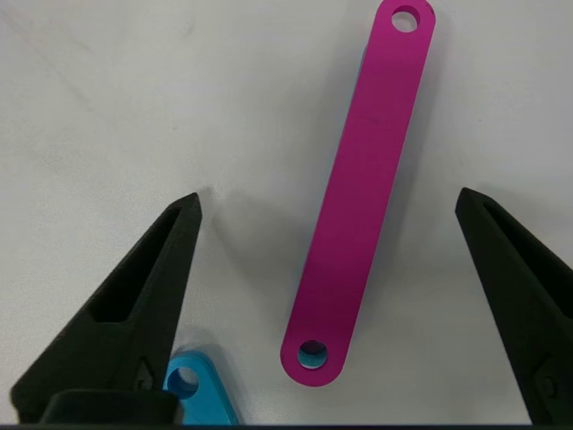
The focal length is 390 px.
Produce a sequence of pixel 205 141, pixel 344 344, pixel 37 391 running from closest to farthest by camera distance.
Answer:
pixel 37 391
pixel 344 344
pixel 205 141

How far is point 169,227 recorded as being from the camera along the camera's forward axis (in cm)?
11.3

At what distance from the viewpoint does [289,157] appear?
0.449 feet

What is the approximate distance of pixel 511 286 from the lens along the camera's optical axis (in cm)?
9.1

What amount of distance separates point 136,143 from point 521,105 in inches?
5.43

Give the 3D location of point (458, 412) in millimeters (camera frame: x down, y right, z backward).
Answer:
(65, 56, -124)

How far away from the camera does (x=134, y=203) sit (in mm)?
138

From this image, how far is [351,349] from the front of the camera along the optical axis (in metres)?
0.13

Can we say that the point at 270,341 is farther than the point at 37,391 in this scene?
Yes

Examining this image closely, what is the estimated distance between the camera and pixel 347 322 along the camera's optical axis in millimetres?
117

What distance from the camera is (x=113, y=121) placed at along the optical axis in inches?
5.56

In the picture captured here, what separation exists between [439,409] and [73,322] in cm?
11.2

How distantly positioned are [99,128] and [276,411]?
4.56 inches

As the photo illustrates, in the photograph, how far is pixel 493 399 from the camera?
12.4cm

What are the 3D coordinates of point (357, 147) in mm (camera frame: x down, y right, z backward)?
(-21, 23, -123)

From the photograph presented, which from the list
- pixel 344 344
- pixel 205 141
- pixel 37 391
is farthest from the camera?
pixel 205 141

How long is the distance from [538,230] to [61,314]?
0.544 ft

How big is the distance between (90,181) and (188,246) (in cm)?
5.1

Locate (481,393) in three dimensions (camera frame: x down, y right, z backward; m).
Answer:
(0.059, 0.065, -0.124)

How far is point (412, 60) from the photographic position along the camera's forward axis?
12.6cm

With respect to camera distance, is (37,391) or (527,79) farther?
(527,79)

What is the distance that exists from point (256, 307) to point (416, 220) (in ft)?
0.20
